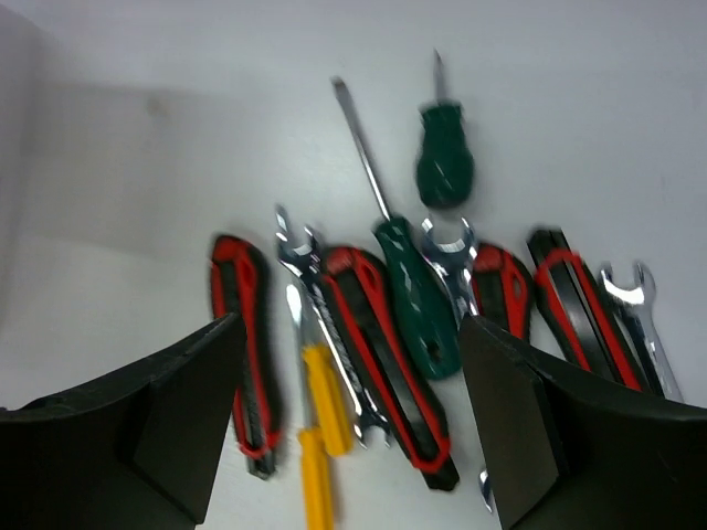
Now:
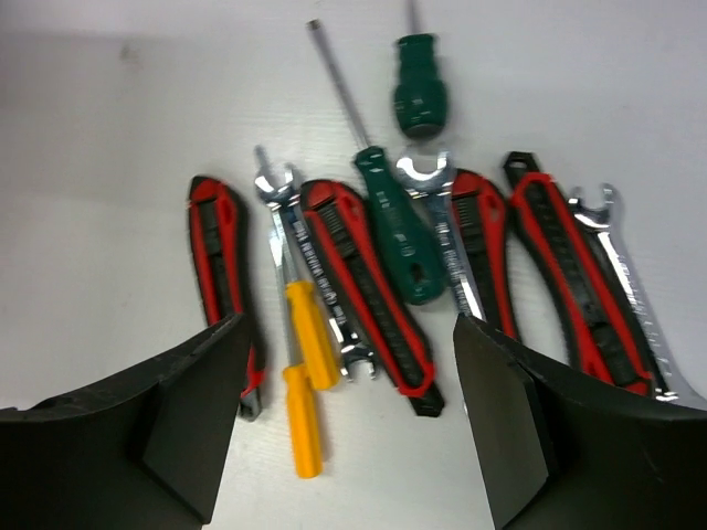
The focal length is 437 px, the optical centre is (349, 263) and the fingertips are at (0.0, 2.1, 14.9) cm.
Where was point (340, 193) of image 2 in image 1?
[360, 261]
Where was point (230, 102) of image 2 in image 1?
[253, 159]
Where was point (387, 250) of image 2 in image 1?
[404, 321]
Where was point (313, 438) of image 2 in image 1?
[325, 500]
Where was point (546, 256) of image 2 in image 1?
[569, 336]
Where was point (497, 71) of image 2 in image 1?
[525, 139]
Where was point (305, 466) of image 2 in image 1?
[317, 525]
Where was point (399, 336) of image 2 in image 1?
[414, 407]
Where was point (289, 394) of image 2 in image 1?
[304, 456]
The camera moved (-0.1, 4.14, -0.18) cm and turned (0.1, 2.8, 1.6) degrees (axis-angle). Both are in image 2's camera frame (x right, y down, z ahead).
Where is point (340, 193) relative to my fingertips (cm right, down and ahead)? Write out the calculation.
Same point in image 1: (360, 261)
Lens distortion: small
Corrected for the turn = (360, 261) rotated by (-0.1, -2.8, -1.6) degrees = (339, 262)
Parallax in y = 262 - 193 = 69 px
Pixels from centre = 262 - 263 = -1 px
Depth = (focal length * move down - pixels from centre * move ahead) / parallax = (437 * 4.14 - (-1) * (-0.18)) / 69 = (1809.18 - 0.18) / 69 = 1809 / 69 = 26.2 cm
Right of the camera = (x - centre x) * depth / focal length = (340 - 349) * 26.2 / 437 = -0.5 cm
Down from the camera = (y - centre y) * depth / focal length = (193 - 263) * 26.2 / 437 = -4.2 cm
From the fingertips = (right, down, depth) - fingertips = (-0.5, -4.2, 26.2) - (0.0, 2.1, 14.9) = (-0.5, -6.3, 11.3) cm
If I closed now, would that point be between the fingertips? no
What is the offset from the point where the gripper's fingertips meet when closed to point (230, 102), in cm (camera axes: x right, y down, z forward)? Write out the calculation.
Same point in image 1: (253, 159)
Lens distortion: small
Corrected for the turn = (253, 159) rotated by (-0.1, -2.8, -1.6) degrees = (227, 162)
Parallax in y = 162 - 102 = 60 px
Pixels from centre = 162 - 263 = -101 px
Depth = (focal length * move down - pixels from centre * move ahead) / parallax = (437 * 4.14 - (-101) * (-0.18)) / 60 = (1809.18 - 18.18) / 60 = 1791 / 60 = 29.9 cm
Right of the camera = (x - centre x) * depth / focal length = (230 - 349) * 29.9 / 437 = -8.1 cm
Down from the camera = (y - centre y) * depth / focal length = (102 - 263) * 29.9 / 437 = -11.0 cm
From the fingertips = (right, down, depth) - fingertips = (-8.1, -11.0, 29.9) - (0.0, 2.1, 14.9) = (-8.1, -13.1, 15.0) cm
If I closed now, would that point be between the fingertips? no
